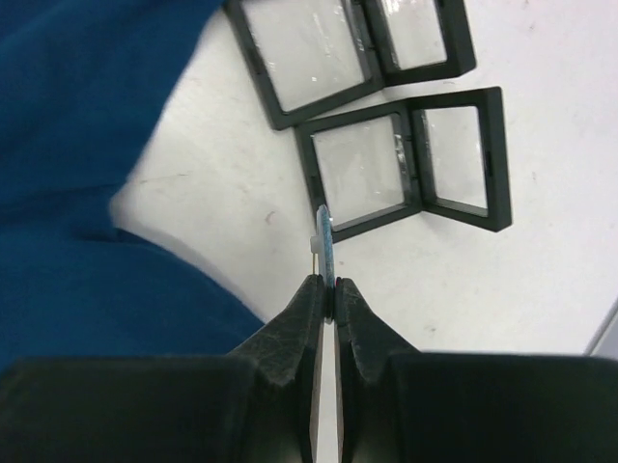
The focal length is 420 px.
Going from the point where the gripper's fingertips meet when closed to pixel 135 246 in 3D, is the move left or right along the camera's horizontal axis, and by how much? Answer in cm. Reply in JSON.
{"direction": "left", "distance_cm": 8.4}

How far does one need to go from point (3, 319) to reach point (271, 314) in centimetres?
12.4

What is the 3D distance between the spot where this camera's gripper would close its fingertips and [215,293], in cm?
8.8

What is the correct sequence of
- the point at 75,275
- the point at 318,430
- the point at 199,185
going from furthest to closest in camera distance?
the point at 199,185, the point at 75,275, the point at 318,430

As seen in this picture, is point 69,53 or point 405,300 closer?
point 69,53

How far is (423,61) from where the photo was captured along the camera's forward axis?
243 mm

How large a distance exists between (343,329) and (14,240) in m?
0.151

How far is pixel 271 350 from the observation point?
0.265 feet

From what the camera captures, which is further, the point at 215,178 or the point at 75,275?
the point at 215,178

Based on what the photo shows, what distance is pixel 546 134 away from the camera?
0.295m

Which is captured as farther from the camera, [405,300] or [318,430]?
[405,300]

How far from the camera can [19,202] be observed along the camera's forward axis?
17.1 centimetres

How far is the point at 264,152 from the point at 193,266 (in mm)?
68

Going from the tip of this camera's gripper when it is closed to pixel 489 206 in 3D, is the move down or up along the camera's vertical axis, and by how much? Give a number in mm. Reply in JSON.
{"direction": "up", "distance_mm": 30}

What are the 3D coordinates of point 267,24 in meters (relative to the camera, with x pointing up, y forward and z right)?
(0.102, 0.207, -0.020)

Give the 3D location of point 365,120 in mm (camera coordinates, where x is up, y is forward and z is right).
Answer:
(61, 230, 31)

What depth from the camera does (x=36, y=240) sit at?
17.5 centimetres

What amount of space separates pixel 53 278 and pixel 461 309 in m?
0.250

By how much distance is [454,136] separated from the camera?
261mm

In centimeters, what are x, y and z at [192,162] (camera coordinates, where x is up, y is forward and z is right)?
(3.4, 20.9, -5.7)

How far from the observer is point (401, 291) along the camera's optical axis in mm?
274

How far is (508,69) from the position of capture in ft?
0.886

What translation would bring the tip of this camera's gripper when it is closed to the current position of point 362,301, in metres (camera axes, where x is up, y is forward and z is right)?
(-0.001, -0.039, 0.008)

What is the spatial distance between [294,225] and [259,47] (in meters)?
0.093

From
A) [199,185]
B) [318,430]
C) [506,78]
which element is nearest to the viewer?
[318,430]

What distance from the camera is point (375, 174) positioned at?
0.247 m
